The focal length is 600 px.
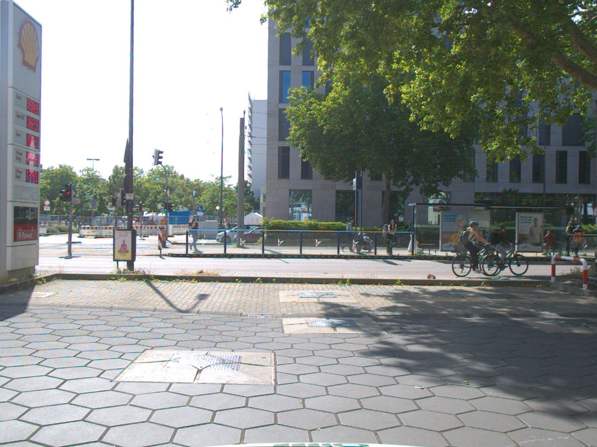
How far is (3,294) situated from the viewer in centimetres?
1156

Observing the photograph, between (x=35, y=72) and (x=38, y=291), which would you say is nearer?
(x=38, y=291)

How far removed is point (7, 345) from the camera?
720cm

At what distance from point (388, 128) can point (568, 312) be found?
39173 millimetres

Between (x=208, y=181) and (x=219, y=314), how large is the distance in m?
67.0

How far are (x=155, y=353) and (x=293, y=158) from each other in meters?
58.5

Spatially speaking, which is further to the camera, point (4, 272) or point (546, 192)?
point (546, 192)

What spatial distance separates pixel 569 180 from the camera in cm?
6557

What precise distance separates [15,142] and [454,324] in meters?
10.2

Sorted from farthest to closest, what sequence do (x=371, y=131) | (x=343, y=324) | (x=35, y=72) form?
(x=371, y=131) > (x=35, y=72) > (x=343, y=324)

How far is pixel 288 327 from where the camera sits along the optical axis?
9.42 m

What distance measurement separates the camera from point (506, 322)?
32.6 feet

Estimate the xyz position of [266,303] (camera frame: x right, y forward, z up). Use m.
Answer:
(-0.61, 11.65, -1.48)

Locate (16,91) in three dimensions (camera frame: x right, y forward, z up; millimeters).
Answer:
(-6365, 13509, 2858)

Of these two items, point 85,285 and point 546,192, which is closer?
point 85,285

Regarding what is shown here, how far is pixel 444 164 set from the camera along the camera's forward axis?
5375 centimetres

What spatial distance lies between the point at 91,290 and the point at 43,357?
240 inches

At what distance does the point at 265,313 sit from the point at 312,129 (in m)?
42.6

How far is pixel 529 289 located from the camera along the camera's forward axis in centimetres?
1397

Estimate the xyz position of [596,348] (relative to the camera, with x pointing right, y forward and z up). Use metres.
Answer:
(3.82, 7.79, -1.53)

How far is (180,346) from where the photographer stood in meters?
7.69

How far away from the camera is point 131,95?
59.2 feet

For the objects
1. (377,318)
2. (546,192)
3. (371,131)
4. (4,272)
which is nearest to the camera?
(377,318)
